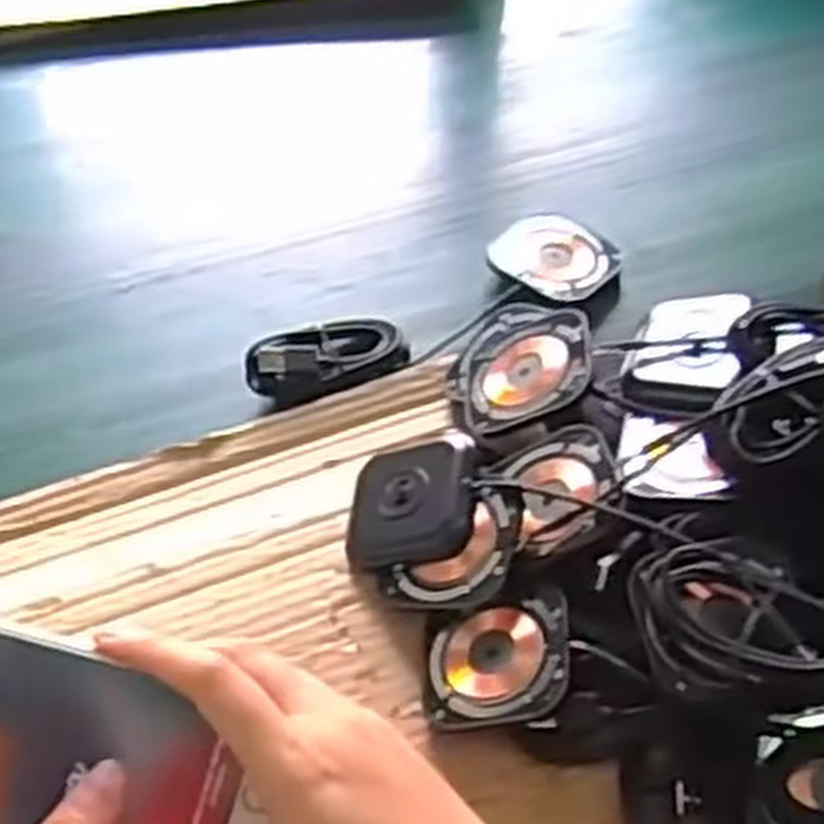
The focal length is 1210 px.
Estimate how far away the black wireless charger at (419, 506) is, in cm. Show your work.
Edge pixels: (411, 445), (410, 566)
Real span ~ 5.1 cm
Span in pixels = sqrt((411 - 410)**2 + (566 - 445)**2) = 121 px
Distance from the camera = focal length * real span / span in pixels = 1210 * 5.1 / 121 = 51.0 cm
